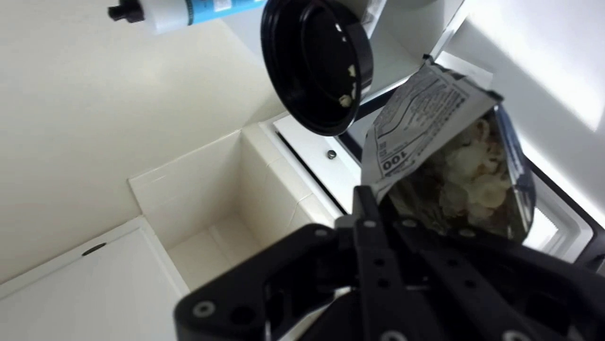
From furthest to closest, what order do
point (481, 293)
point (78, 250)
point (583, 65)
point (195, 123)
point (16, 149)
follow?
1. point (78, 250)
2. point (195, 123)
3. point (16, 149)
4. point (583, 65)
5. point (481, 293)

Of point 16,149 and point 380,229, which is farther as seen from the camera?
point 16,149

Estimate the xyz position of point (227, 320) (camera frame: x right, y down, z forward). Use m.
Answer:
(-0.019, 0.036, 0.084)

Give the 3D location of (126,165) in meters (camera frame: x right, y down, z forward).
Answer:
(-0.447, -0.015, 0.869)

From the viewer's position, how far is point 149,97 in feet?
2.465

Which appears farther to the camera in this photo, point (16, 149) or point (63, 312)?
point (63, 312)

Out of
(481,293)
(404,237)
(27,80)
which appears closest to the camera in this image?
(481,293)

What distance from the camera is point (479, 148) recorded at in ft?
0.441

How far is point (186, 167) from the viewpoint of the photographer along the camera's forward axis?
1.042 meters

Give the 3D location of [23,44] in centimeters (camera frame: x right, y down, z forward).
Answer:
(-42.3, -19.0, 52.3)

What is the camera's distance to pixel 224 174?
121.9 centimetres

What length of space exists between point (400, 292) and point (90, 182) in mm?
922

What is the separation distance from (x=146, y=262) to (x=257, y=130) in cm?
50.9

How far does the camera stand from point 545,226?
0.595 meters

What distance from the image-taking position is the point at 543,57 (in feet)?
1.737

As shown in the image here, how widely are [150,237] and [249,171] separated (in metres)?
0.370

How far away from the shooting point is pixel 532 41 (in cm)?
53.1

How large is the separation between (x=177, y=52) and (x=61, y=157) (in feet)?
1.080

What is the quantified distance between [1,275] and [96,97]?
59.9cm

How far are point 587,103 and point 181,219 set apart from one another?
1195mm

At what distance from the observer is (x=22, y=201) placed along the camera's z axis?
75.3 cm

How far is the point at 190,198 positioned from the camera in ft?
3.934

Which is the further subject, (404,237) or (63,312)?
(63,312)
